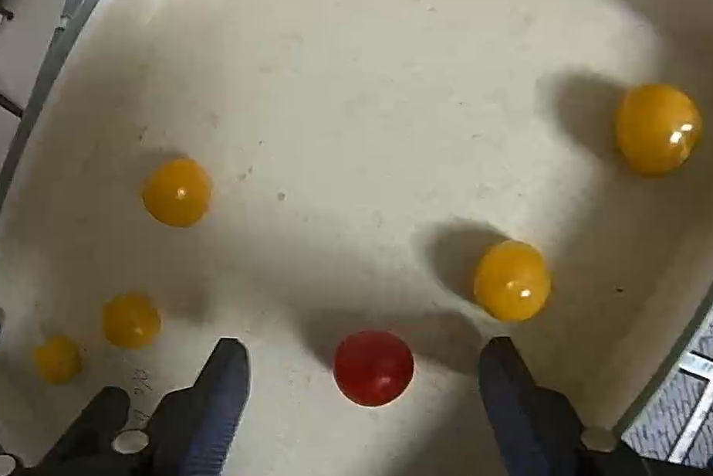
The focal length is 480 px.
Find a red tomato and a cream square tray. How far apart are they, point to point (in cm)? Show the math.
Red tomato: at (374, 367), depth ≈ 12.1 cm
Cream square tray: at (374, 9), depth ≈ 14.2 cm
Gap across the image ≈ 10.6 cm
Depth gap = 14.2 − 12.1 = 2.1 cm
Straight-line distance = √(gap across the image² + depth gap²) = √(10.6² + 2.1²) = 10.8 cm
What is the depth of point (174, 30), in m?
0.163
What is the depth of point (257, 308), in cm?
14.9
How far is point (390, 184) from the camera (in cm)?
13.9
